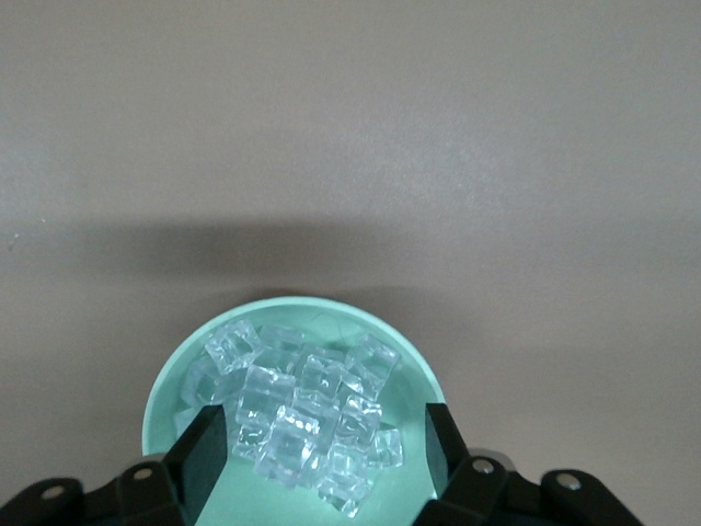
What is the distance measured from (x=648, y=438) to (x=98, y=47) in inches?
14.55

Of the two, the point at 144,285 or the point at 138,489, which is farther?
the point at 144,285

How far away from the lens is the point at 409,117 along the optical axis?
0.718 feet

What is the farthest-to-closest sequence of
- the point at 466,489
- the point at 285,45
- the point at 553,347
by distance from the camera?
1. the point at 553,347
2. the point at 285,45
3. the point at 466,489

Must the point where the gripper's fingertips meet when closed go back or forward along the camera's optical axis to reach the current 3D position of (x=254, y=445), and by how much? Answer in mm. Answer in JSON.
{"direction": "forward", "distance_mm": 50}

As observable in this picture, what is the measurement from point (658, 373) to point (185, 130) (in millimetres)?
294

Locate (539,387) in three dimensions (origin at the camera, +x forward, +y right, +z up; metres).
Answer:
(0.240, 0.106, -0.070)

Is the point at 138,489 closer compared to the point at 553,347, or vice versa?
the point at 138,489

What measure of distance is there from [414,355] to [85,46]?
219 mm

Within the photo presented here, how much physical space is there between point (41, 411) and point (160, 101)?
18.2 centimetres

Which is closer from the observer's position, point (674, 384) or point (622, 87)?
point (622, 87)

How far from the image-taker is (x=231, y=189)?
0.220 metres

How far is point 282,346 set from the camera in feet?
0.697

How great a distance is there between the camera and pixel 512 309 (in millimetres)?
234

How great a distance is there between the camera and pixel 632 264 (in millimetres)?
233

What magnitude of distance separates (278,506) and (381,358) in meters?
0.094

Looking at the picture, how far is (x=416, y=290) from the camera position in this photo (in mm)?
231

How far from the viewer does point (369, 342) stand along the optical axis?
215 millimetres

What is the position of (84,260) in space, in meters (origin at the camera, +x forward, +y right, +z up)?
(0.223, -0.142, 0.002)

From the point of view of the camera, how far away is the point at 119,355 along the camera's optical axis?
0.755ft

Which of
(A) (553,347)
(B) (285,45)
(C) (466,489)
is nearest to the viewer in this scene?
(C) (466,489)

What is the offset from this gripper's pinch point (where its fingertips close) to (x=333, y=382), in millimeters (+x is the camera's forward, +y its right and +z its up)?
(51, 1, 0)

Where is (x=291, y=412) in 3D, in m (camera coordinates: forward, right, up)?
(0.213, -0.031, -0.074)

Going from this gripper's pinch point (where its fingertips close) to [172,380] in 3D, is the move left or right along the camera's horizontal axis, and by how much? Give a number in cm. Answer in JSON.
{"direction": "left", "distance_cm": 6.9}

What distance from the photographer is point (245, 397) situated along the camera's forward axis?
20.7cm

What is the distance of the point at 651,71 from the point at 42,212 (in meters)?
0.326

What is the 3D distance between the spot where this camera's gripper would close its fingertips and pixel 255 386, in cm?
5.7
